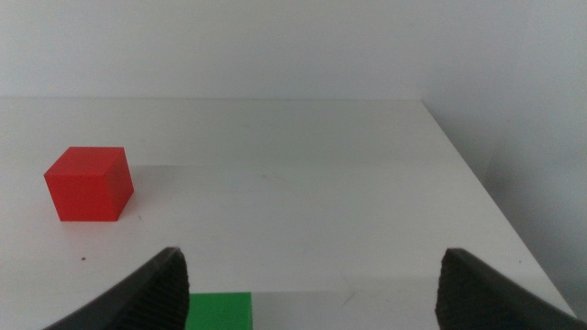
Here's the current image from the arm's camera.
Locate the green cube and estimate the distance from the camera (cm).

218,310, 23.0 centimetres

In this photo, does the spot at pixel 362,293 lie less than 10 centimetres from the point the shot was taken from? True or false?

False

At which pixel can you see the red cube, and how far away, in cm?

88,183, 36.0 centimetres

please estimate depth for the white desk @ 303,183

Around 43.4 centimetres

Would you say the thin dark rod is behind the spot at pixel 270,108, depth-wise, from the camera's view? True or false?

I'd need a view that shows the thin dark rod, and this one doesn't.

